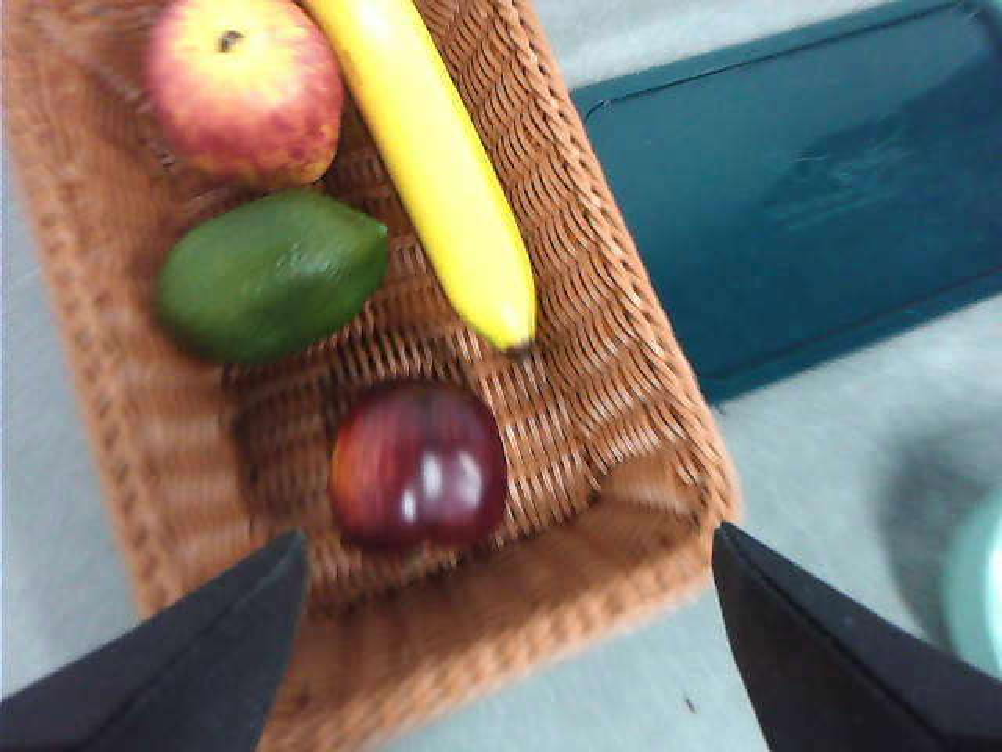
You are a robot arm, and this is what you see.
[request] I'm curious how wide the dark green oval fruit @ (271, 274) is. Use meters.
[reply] Just about 0.055 m.
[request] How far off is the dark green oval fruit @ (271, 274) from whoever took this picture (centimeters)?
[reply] About 24.5 cm.
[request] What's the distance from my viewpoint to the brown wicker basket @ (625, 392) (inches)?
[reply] Looks like 10.7 in.
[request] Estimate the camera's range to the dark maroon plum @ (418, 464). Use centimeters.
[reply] Maybe 23.7 cm.
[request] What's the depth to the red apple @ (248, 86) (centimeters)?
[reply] I'd estimate 24.4 cm.
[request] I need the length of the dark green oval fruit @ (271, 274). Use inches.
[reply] About 3.4 in.
